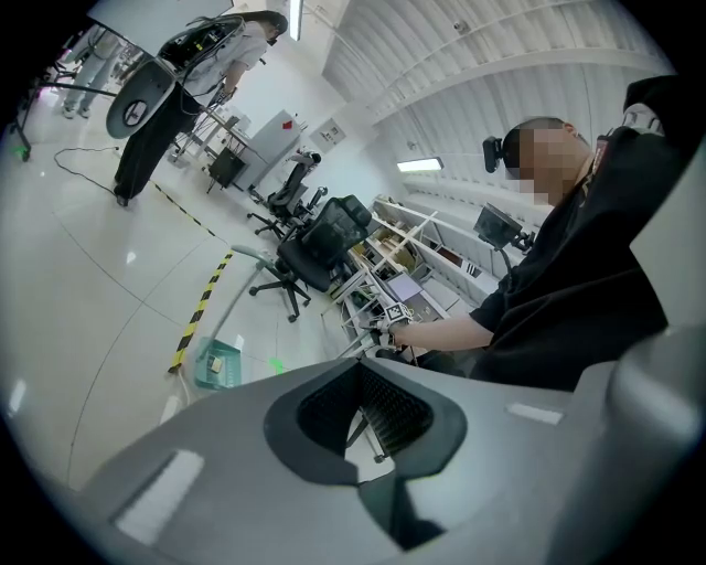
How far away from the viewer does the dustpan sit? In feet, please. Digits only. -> 2.0
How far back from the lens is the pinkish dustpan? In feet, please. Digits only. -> Not in this picture
